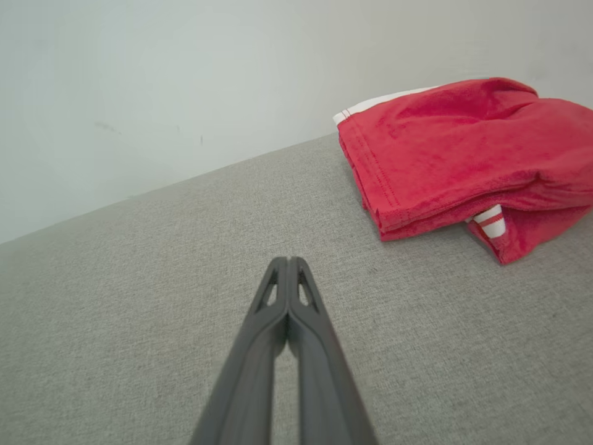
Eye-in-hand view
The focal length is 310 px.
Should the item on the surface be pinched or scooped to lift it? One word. Pinched
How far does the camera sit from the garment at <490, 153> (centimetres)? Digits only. 20.6
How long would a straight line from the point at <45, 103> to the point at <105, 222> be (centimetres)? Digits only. 34.6
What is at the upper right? a red garment with white stripes
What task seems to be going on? The robot seems to be folding or picking up a piece of clothing.
